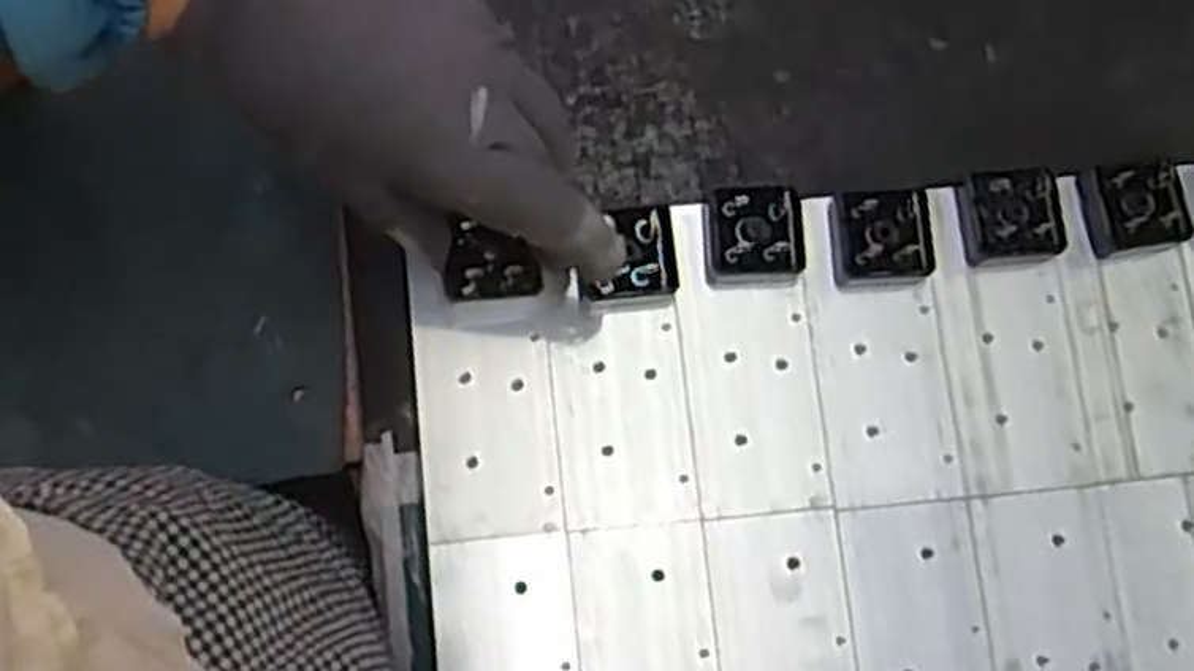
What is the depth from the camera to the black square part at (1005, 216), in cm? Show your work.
Edges: (961, 219), (1061, 209)
Physical size across the line of sight ≈ 3.9 cm
Size in the image = √((1061 − 961)² + (219 − 209)²) = 100 px
Focal length ≈ 1180 px
Distance from the camera = focal length × physical size / size in the image = 1180 × 3.9 / 100 = 46.0 cm
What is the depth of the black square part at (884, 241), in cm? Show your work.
Edges: (834, 237), (932, 237)
Physical size across the line of sight ≈ 3.7 cm
Size in the image = 932 − 834 = 98 px
Distance from the camera = focal length × physical size / size in the image = 1180 × 3.7 / 98 = 44.6 cm
